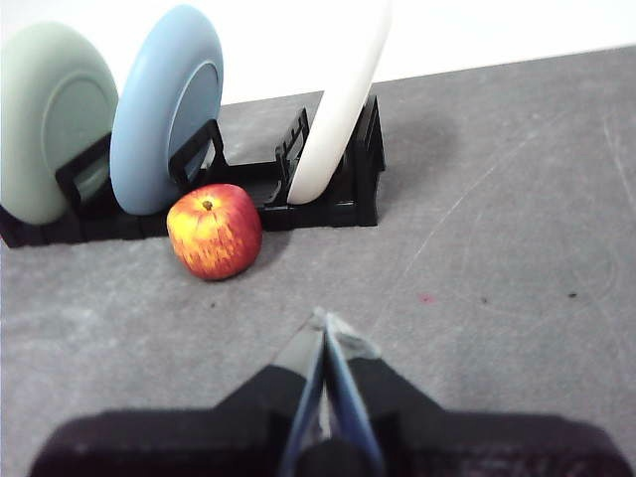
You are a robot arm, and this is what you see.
<question>In a 180-degree rotated copy of this photo, is the gripper to the right of the apple?</question>
<answer>no</answer>
<question>Does hugging the right side of the frame give more or less clearance from the apple than hugging the left side?</question>
<answer>more</answer>
